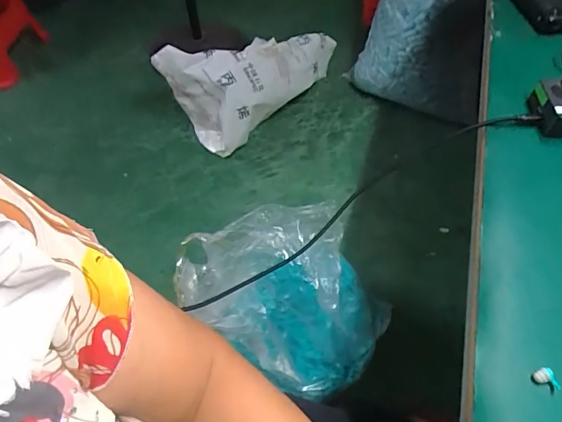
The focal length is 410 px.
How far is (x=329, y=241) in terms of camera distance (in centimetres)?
71.9

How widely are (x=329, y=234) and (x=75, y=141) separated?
1306 mm

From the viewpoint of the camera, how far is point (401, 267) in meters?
1.188

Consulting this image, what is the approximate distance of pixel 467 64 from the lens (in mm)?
1293

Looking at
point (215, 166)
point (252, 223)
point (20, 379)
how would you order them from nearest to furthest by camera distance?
point (20, 379) → point (252, 223) → point (215, 166)

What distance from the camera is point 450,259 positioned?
3.837 feet

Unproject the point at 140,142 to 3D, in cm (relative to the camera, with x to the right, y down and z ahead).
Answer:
(-51.2, -25.0, 148.4)

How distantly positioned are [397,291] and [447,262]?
6.65 inches

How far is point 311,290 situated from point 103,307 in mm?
765

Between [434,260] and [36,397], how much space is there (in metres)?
1.147

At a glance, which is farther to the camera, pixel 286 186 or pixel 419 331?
pixel 286 186

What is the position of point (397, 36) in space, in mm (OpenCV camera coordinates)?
(379, -564, 1321)

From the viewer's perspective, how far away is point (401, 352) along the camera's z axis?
1.039 metres

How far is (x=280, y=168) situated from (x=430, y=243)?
53.7 cm

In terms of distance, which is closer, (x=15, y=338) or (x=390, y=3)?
(x=15, y=338)

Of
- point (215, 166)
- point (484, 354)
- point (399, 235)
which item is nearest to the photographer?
point (484, 354)

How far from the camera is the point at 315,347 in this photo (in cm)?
92.1

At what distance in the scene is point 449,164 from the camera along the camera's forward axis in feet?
4.456

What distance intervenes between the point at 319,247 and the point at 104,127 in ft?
3.919

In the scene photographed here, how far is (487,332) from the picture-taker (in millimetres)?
362

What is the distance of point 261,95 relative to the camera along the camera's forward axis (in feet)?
4.390

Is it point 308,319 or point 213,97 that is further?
point 213,97

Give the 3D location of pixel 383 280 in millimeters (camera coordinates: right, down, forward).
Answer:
(294, 201, 1172)
